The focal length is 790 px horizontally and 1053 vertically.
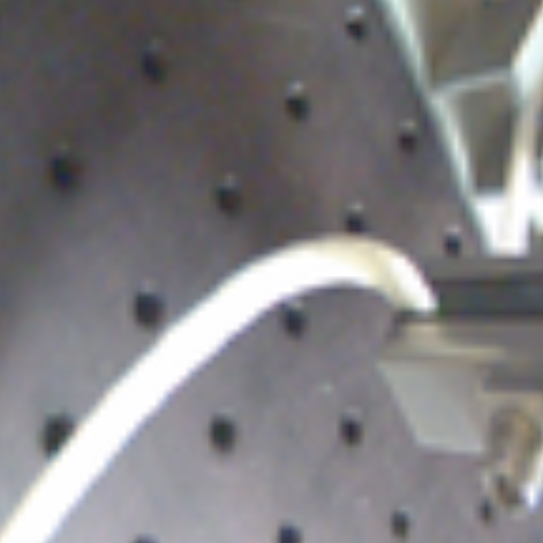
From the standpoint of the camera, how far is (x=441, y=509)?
0.626 ft

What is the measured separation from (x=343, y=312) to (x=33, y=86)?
7.7 centimetres

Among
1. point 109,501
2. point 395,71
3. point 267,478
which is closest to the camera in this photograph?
point 109,501

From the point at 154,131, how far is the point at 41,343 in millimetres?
37

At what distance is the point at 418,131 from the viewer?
0.630ft

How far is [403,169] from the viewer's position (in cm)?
18.8

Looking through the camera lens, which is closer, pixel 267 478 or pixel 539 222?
pixel 267 478

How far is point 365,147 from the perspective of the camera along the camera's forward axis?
0.180 metres

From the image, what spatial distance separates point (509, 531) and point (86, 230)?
13.6 cm

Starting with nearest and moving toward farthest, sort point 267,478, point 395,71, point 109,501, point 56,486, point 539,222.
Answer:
point 56,486 → point 109,501 → point 267,478 → point 395,71 → point 539,222

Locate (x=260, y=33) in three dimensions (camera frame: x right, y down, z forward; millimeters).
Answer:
(-2, -37, 163)

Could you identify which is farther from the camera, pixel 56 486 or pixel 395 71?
pixel 395 71

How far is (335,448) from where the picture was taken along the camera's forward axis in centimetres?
16.9

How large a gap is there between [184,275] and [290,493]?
0.136 feet

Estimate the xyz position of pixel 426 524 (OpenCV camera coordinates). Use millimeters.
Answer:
(38, 46, 187)

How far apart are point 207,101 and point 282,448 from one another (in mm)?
55

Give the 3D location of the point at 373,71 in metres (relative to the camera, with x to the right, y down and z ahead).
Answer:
(0.024, -0.035, 0.183)

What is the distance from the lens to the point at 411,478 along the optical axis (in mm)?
184

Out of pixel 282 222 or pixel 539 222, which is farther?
pixel 539 222

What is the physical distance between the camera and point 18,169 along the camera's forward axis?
12.9cm

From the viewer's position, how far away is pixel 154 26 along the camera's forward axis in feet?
0.482

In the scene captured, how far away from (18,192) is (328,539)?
0.282 ft

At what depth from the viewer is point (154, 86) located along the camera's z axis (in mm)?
146
